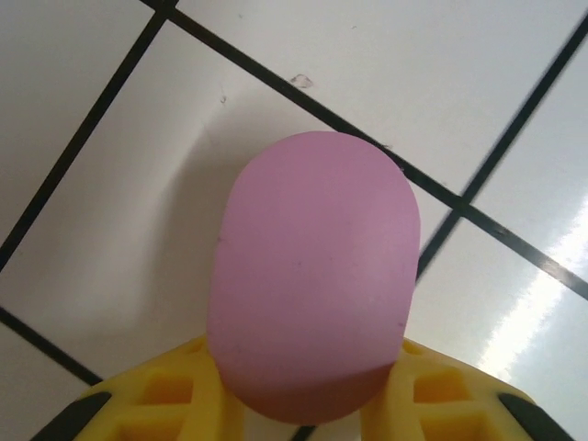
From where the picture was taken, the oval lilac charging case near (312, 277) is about 6.8 cm away.
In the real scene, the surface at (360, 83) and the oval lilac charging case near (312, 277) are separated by 6.1 cm, point to point.
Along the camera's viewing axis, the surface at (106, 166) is 10.3 cm out.
